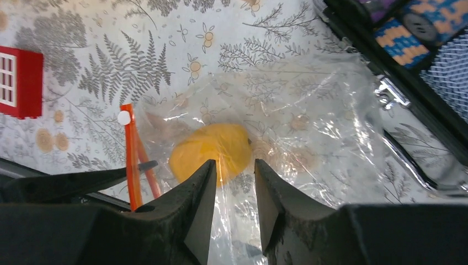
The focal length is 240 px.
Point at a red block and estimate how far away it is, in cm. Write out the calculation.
Location: (21, 63)
Endpoints: (21, 49), (21, 118)
Size in the image = 118 - 49 = 69 px
Physical size ≈ 9.9 cm
Depth = focal length × physical size / size in the image = 240 × 9.9 / 69 = 34.4 cm
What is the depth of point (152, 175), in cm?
28.1
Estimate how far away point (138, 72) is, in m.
0.303
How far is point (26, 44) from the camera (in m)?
0.367
